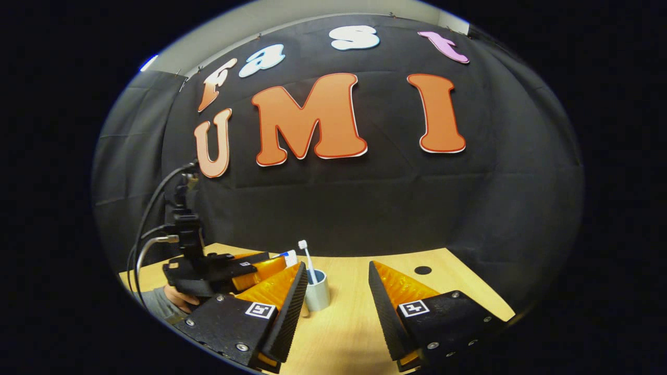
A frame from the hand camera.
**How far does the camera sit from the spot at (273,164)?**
About 54.7 centimeters.

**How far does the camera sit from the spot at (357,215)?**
About 53.5 centimeters.

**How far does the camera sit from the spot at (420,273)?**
About 40.1 centimeters.

